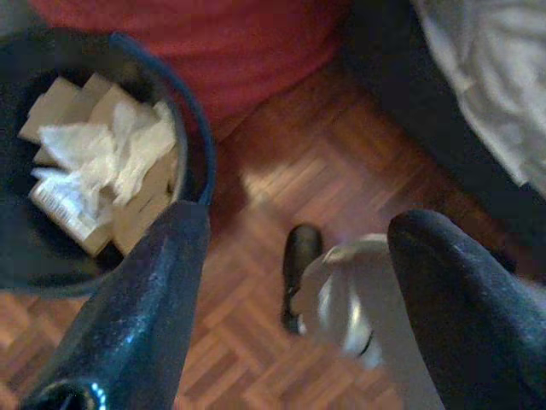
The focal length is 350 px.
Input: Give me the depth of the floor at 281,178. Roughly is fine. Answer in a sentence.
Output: The floor at 281,178 lies at roughly 64 centimeters from the camera.
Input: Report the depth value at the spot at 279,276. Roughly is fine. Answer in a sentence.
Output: The spot at 279,276 appears at a camera distance of 63 centimeters.
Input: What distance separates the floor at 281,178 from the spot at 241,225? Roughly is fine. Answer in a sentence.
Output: The real-world distance between the floor at 281,178 and the spot at 241,225 is approximately 11 centimeters.
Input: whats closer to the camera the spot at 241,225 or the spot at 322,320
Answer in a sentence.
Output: Measured from the camera, the closer of the spot at 241,225 and the spot at 322,320 is the spot at 322,320.
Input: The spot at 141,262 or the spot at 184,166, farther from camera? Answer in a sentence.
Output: Between the spot at 141,262 and the spot at 184,166, the greater distance from the camera belongs to the spot at 184,166.
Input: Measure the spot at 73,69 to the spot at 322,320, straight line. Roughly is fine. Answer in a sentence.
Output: Between the spot at 73,69 and the spot at 322,320, the distance is 42 centimeters.
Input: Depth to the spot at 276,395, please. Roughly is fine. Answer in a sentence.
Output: Looking through the camera, the spot at 276,395 is about 62 centimeters away.
